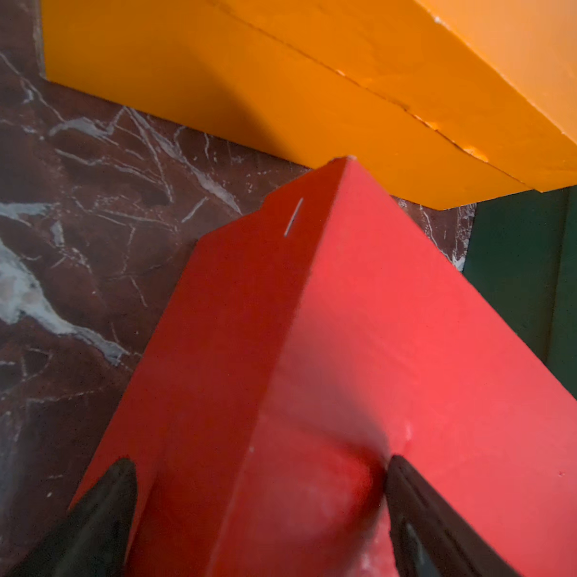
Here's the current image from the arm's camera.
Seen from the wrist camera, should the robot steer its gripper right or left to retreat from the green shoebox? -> left
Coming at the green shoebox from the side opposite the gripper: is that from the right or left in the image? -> right
